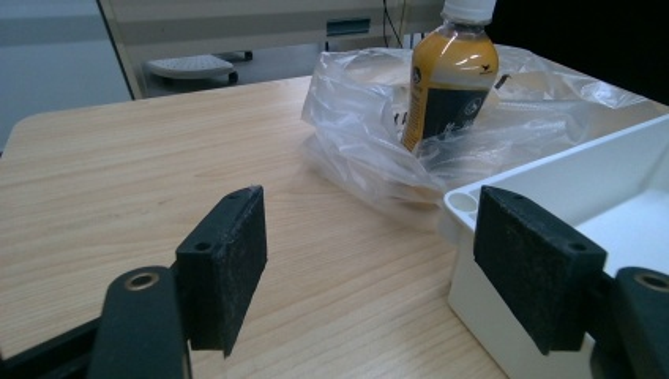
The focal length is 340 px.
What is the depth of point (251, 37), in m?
1.352
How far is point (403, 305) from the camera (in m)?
0.224
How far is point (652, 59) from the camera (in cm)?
111.8
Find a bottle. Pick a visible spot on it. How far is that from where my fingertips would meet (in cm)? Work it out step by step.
Where the fingertips would meet: pixel (364, 212), depth ~ 11.4 cm
Bottle: pixel (448, 71), depth ~ 21.8 cm
Ahead = object depth - fingertip depth = 21.8 - 11.4 = 10.4 cm
Right of the fingertips ~ 6.3 cm
Down from the fingertips ~ -8.3 cm
Straight-line distance = sqrt(ahead**2 + right**2 + down**2) = sqrt(10.4**2 + 6.3**2 + (-8.3)**2) = 14.7 cm
